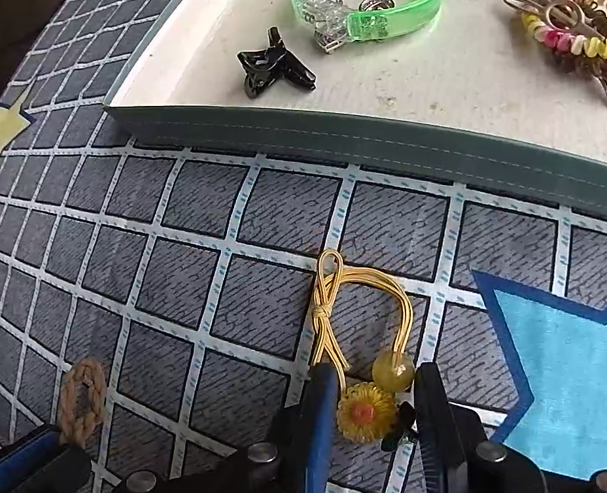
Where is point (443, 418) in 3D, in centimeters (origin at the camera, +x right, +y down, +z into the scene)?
(3.3, 4.2, 8.6)

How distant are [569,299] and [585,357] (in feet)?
0.072

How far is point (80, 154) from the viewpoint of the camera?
224mm

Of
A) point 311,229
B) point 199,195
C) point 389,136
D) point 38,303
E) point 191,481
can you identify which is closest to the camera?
point 191,481

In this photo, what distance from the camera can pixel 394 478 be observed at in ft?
0.387

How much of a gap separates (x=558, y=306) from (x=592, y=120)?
0.276 ft

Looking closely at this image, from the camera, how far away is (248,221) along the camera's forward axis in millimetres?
165

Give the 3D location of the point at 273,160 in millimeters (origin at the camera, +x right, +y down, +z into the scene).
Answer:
(-14, -37, 173)

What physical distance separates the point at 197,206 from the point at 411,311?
0.337 ft

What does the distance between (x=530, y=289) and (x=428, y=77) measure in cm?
10.1

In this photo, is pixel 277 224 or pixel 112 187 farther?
pixel 112 187

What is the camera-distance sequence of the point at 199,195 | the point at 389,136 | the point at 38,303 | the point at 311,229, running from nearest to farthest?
1. the point at 389,136
2. the point at 311,229
3. the point at 199,195
4. the point at 38,303

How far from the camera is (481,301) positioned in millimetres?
129

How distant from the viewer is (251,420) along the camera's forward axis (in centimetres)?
13.9

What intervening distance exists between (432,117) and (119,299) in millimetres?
161

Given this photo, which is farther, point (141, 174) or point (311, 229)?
point (141, 174)

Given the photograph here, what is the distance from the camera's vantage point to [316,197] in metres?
0.159

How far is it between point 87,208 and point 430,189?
0.181 meters

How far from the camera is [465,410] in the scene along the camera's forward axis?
0.293 ft

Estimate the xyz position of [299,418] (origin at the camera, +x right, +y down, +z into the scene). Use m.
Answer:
(-0.002, 0.042, 0.093)

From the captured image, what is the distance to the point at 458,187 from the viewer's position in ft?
0.474

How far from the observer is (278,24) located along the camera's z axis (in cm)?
20.2
